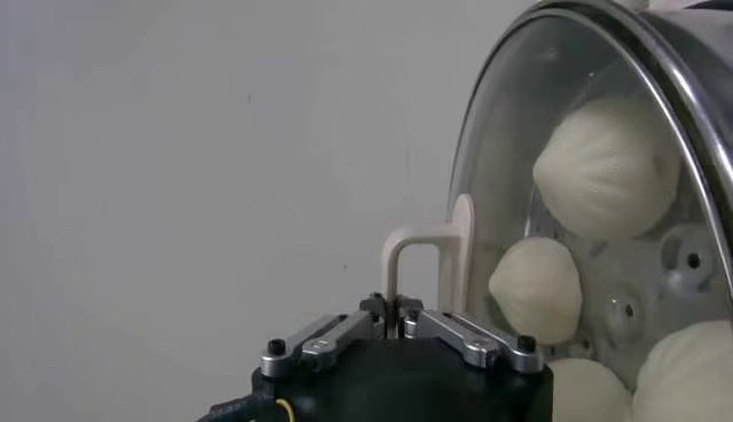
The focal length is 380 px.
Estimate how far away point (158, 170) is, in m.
0.52
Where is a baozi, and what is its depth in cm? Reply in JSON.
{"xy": [535, 280], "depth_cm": 25.6}
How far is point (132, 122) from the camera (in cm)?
51.6
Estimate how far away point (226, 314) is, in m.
0.55
